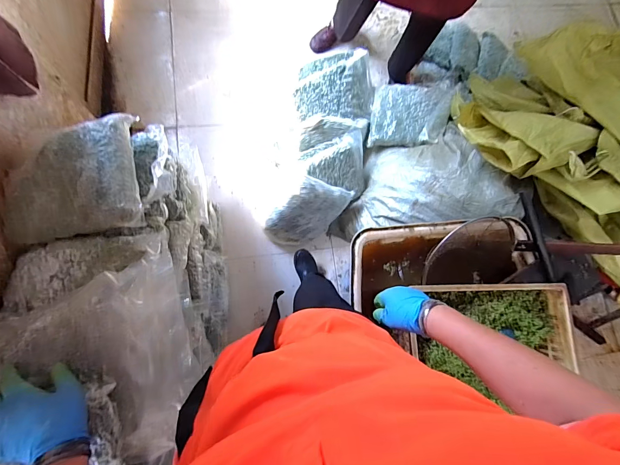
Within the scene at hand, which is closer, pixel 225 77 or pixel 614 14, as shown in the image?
pixel 225 77

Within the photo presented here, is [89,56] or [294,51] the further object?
[294,51]

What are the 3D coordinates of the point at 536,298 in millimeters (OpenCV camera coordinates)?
(571, 168, 803)

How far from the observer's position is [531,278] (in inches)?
35.95

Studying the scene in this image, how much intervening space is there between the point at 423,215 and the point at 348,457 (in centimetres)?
103.9

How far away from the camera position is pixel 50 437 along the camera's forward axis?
38.1 centimetres

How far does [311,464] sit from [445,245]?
2.866 ft

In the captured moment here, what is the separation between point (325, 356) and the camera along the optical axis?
1.012 feet

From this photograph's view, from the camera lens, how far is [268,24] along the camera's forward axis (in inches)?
61.73

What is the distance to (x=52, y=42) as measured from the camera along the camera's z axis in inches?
41.96

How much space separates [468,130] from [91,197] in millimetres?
1039

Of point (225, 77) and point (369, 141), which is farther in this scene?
point (225, 77)

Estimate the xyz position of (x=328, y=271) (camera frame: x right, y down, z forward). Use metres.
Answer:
(0.078, 0.164, 1.324)

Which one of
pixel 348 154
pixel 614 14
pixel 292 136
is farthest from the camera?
pixel 614 14

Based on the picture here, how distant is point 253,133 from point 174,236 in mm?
719

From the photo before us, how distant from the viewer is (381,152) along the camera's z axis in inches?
51.62

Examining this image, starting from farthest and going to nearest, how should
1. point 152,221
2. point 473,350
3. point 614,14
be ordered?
point 614,14 > point 152,221 > point 473,350

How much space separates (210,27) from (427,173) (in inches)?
49.81

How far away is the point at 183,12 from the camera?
5.049ft

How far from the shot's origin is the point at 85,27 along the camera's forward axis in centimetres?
128.1

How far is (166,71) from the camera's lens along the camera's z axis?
1.452 m

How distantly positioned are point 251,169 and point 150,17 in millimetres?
923

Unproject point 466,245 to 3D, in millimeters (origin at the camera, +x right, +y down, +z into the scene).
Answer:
(470, 38, 955)
